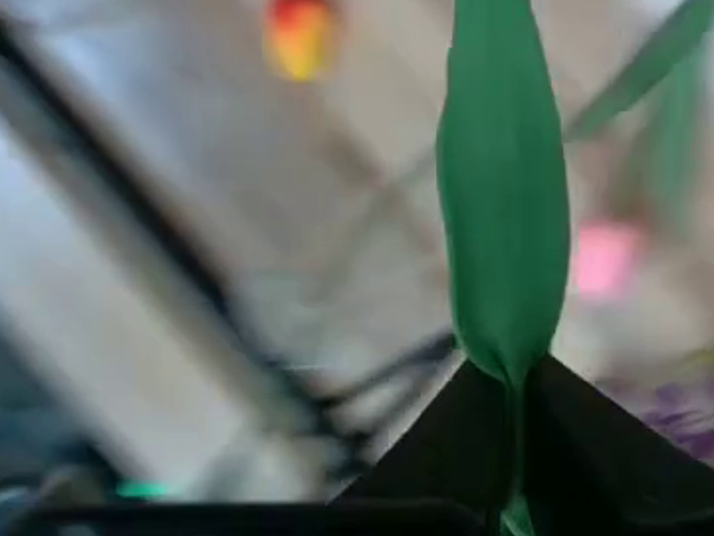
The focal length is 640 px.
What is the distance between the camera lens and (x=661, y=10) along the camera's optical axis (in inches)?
9.81

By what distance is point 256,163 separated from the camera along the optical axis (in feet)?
1.537

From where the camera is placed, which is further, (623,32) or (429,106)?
(429,106)

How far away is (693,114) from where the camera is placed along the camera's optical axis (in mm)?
261

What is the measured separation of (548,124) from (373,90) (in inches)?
11.11

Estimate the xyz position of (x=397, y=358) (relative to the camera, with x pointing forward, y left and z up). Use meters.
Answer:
(0.487, -0.032, -0.068)

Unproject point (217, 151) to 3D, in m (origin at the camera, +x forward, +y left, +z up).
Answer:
(0.491, 0.100, 0.085)

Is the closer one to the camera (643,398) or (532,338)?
(532,338)

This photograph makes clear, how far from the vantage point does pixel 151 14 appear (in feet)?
1.498

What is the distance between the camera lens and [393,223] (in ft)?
1.359

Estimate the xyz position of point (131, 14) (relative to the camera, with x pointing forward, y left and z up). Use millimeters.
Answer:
(471, 153, 175)

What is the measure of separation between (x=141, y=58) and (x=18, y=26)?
0.157m

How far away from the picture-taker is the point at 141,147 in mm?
552

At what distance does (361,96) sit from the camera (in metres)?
0.376

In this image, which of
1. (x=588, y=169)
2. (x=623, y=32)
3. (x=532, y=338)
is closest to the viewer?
(x=532, y=338)

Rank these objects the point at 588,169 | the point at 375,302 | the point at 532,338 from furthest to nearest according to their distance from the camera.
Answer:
the point at 375,302 > the point at 588,169 > the point at 532,338

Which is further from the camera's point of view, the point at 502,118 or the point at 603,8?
the point at 603,8

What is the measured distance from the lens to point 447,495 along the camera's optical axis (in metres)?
0.060

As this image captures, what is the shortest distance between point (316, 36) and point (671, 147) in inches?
7.91

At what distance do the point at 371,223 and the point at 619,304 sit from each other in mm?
168

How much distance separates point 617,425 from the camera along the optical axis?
7.2cm

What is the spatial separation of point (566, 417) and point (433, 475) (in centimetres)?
2.1
